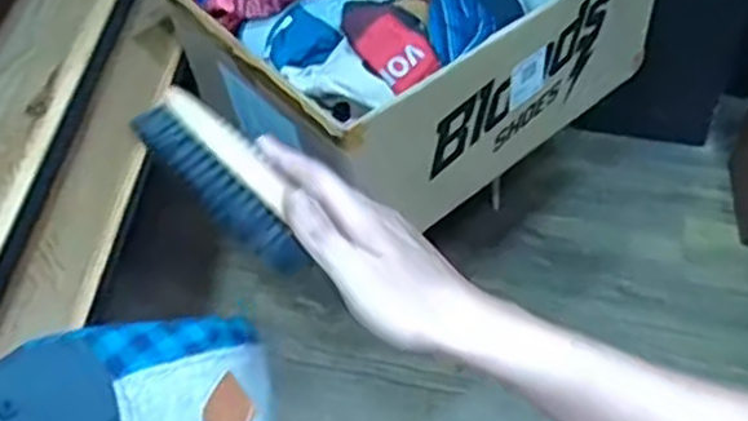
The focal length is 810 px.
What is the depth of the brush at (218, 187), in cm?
47.0
